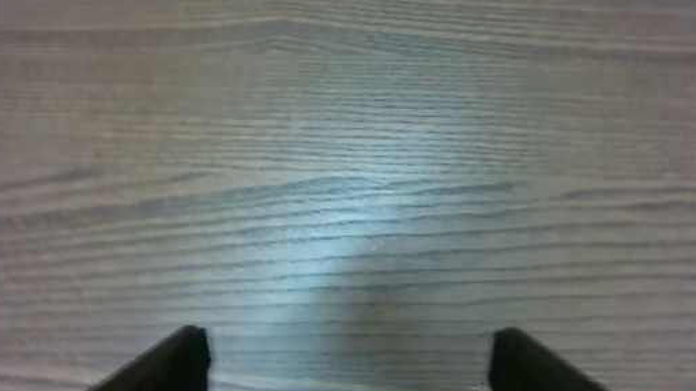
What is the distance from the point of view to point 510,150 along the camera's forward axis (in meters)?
0.27

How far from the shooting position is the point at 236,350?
0.856 feet

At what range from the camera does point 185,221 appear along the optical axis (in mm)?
272

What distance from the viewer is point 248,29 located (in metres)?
0.29

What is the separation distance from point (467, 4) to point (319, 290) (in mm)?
204

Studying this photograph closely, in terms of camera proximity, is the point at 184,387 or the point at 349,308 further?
the point at 349,308

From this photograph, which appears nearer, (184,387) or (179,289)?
(184,387)

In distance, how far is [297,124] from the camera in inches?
10.89

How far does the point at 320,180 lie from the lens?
0.891 feet

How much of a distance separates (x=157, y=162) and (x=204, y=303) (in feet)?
0.30

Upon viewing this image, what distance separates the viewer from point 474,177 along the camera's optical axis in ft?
0.88

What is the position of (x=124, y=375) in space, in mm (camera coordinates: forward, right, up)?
(70, -35, -28)

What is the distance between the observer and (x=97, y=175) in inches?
10.93

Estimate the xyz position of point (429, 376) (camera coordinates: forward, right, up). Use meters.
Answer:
(0.254, 0.047, -0.104)

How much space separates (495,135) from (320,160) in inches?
4.26

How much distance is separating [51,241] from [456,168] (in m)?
0.26

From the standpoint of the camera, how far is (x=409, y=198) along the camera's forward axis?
10.55 inches

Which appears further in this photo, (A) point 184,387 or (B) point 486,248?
(B) point 486,248

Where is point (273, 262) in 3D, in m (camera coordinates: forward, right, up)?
(0.266, -0.045, -0.040)

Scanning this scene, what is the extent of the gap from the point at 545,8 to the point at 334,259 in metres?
0.21

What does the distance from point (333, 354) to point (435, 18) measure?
0.715 feet
